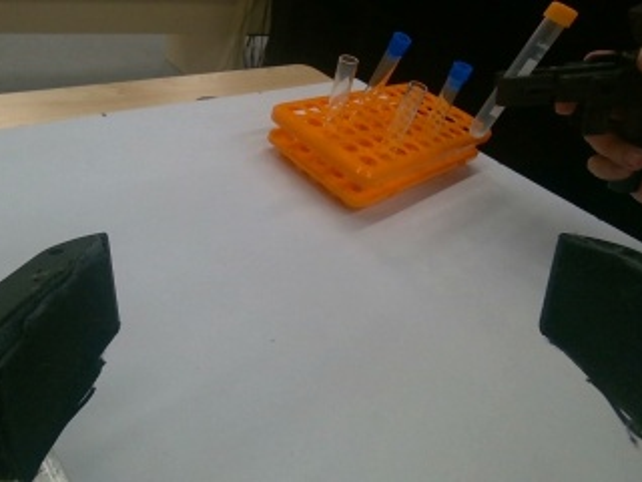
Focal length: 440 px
So how far away from us is the surface at 247,173 in this picture (centimetres)? Round it.
Answer: 39
Is the surface at 640,115 out past 20 cm from the camera? Answer yes or no.
Answer: yes
Please tell me the depth of the surface at 354,137 as seen from the camera. Measure in centimetres. Round it.
Answer: 40
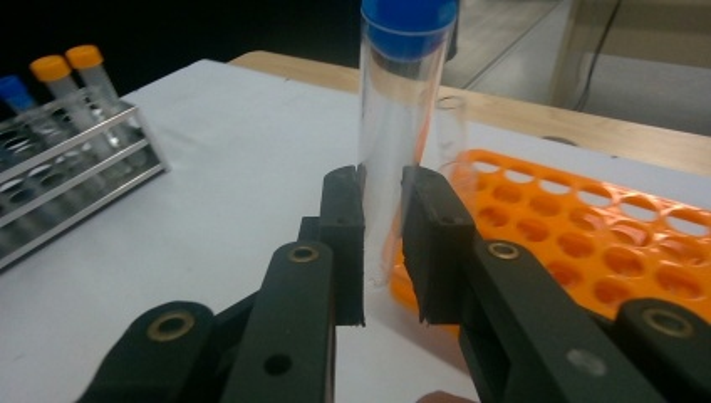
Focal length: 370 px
So how far away from us is the surface at 503,26 in this picture (centimetres)? Round it.
Answer: 251
Is the surface at 522,20 out past 580 cm from the camera? Answer yes or no.
Answer: no
Please tell me the depth of the surface at 270,167 as seen from the camera. Measure in centimetres. Round it.
Answer: 36
